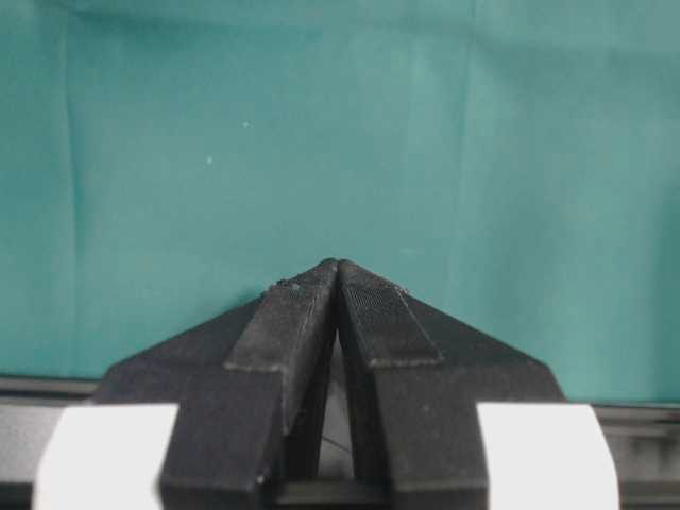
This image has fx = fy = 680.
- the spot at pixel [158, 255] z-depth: 17.1 inches
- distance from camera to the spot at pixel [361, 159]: 16.8 inches
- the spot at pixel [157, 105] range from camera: 16.4 inches
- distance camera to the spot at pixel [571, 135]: 16.9 inches
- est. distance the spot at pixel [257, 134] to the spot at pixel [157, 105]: 2.5 inches
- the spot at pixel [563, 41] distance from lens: 16.5 inches
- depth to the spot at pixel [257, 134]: 16.6 inches
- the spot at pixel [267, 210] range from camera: 17.0 inches
